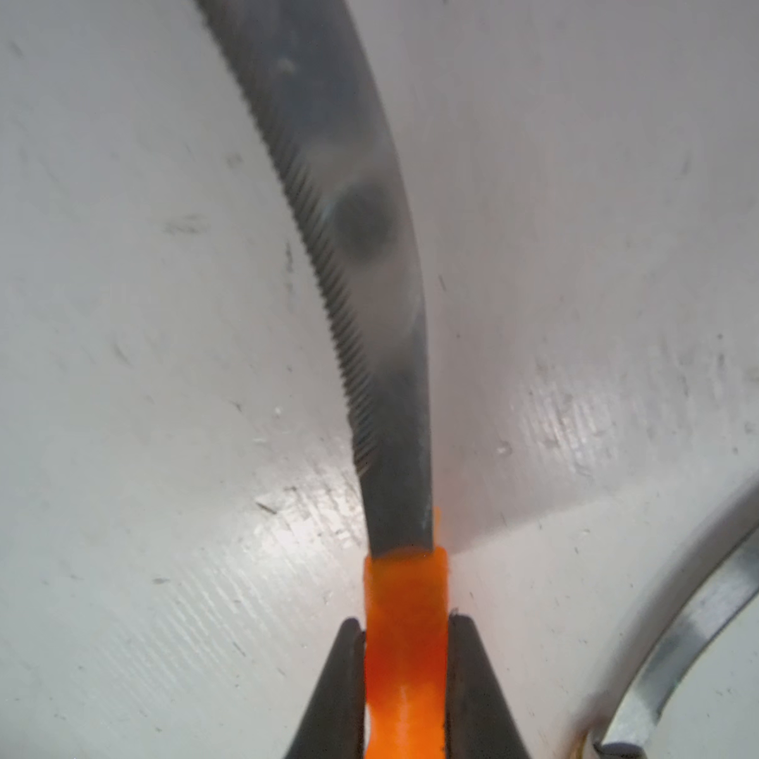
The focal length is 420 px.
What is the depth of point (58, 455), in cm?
10.0
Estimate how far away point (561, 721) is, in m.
0.126
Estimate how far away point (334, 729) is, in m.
0.063
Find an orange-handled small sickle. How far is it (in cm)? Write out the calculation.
Location: (405, 575)
Opposite edges: (365, 653), (446, 653)
Apparent size = 446 − 365 = 81 px
Real size ≈ 1.5 cm
Distance from the camera = focal length × real size / apparent size = 420 × 1.5 / 81 = 7.8 cm
